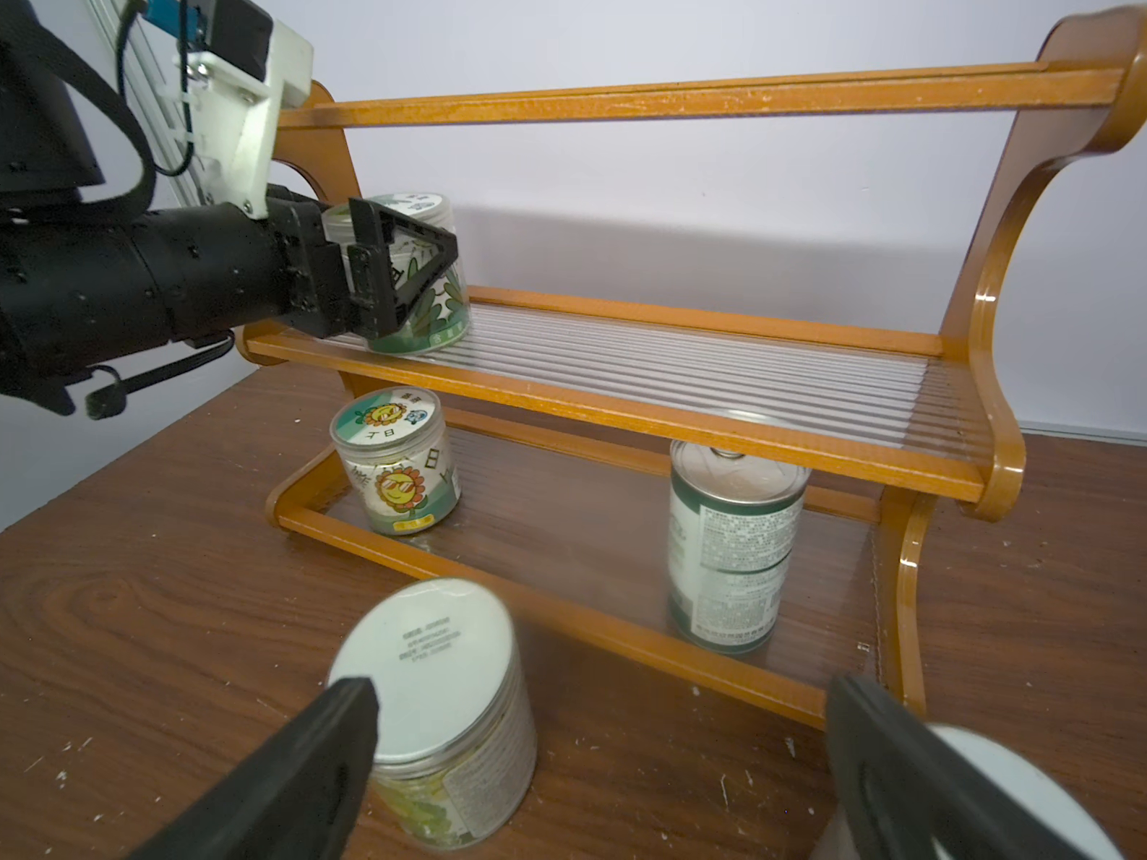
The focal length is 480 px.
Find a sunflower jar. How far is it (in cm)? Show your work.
Location: (387, 431)
Edge pixels: (349, 477), (448, 444)
Apparent span = sqrt((448 - 349)^2 + (477 - 444)^2) = 104 px
Actual span ≈ 7.8 cm
Depth = focal length * actual span / apparent span = 480 * 7.8 / 104 = 36.0 cm
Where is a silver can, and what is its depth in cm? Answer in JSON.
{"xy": [734, 496], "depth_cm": 25.1}
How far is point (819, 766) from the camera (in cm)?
27.5
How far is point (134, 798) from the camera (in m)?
0.28
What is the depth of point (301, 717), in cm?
8.3
